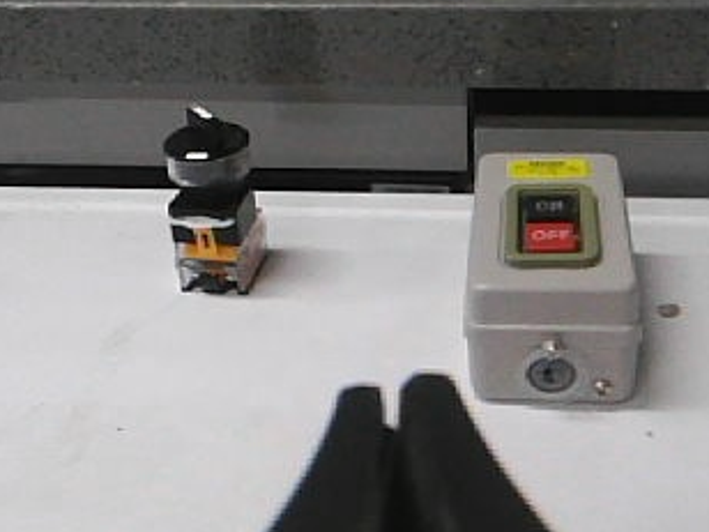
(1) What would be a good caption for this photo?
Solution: A gripper faces a pair of electrical switches on a white tabletop.
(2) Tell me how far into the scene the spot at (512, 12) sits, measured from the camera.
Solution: The depth is 47.5cm.
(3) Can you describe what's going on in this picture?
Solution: Two electrical switches sit apart on a white surface: a black rotary knob switch on the left and a grey box with ON and OFF buttons on the right. The dark tips of a gripper reach in from the bottom, and a speckled grey ledge runs across the back.
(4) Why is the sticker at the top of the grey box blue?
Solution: It's actually yellow.
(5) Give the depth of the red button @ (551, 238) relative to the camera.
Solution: It's roughly 39.4cm from the lens.
